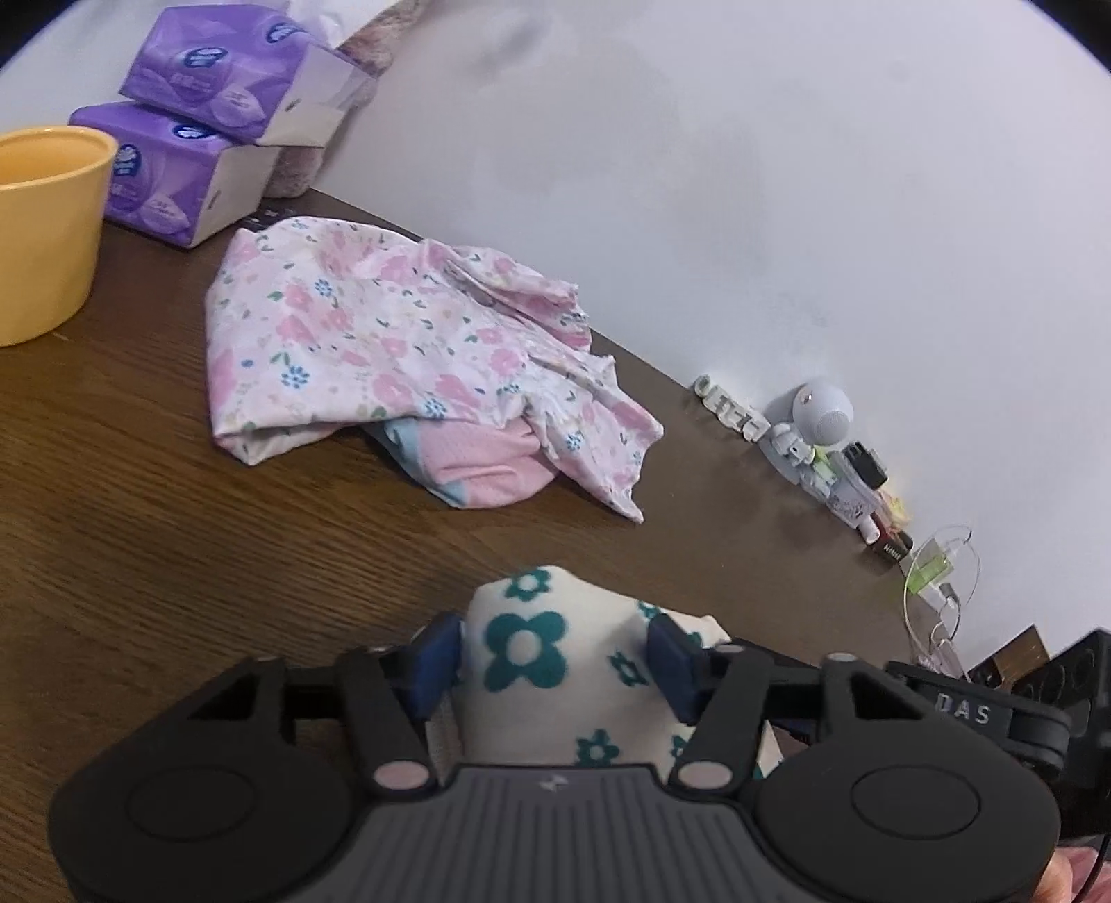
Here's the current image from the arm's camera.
Side to side, the width of the garment at pixel [472, 465] is about four centimetres.
The estimated depth of the floral cloth at pixel [337, 324] from the camera is twenty-one centimetres.
